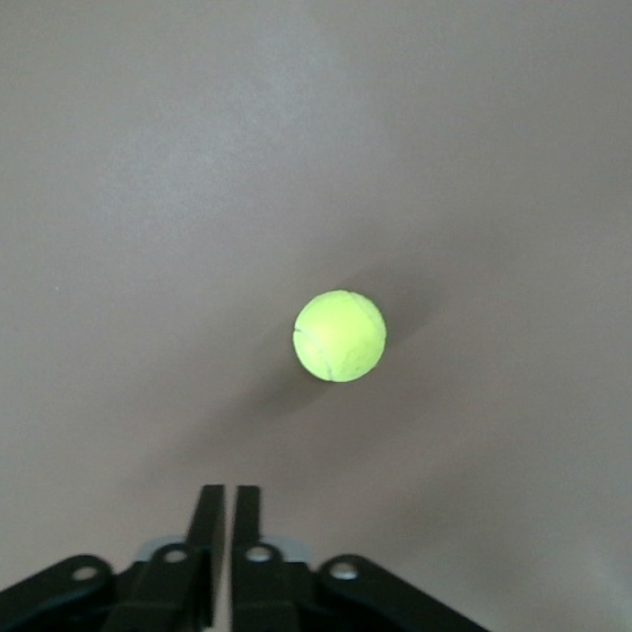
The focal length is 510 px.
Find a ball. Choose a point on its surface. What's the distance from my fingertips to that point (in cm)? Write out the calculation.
Where the fingertips would meet: at (230, 514), depth ≈ 16.4 cm
Ball: at (339, 336), depth ≈ 35.0 cm
Ahead = object depth - fingertip depth = 35.0 - 16.4 = 18.6 cm
Right of the fingertips ≈ 6.3 cm
Down from the fingertips ≈ -5.2 cm
Total distance = sqrt(ahead^2 + right^2 + down^2) = sqrt(18.6^2 + 6.3^2 + (-5.2)^2) = 20.3 cm
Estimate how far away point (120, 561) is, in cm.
42.9
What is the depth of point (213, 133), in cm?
37.2
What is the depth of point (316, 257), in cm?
38.9
